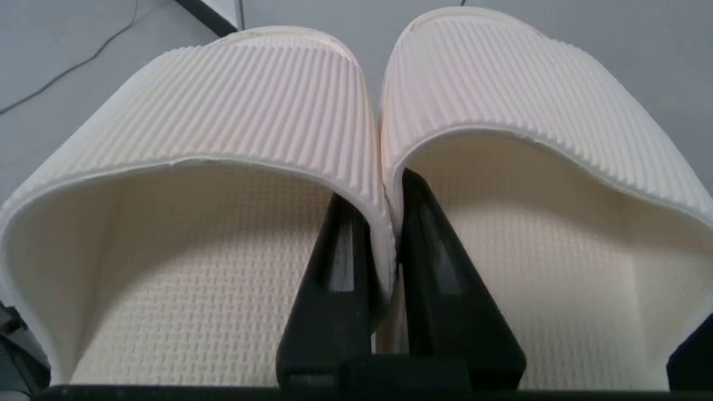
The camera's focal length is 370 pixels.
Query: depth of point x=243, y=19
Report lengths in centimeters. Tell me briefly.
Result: The camera is separated from point x=243, y=19 by 68.8 cm.
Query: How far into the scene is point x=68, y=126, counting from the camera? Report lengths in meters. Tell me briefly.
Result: Point x=68, y=126 appears at a camera distance of 0.803 m.
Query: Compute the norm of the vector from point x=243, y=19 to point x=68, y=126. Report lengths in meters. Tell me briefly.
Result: The actual distance between point x=243, y=19 and point x=68, y=126 is close to 0.477 m.
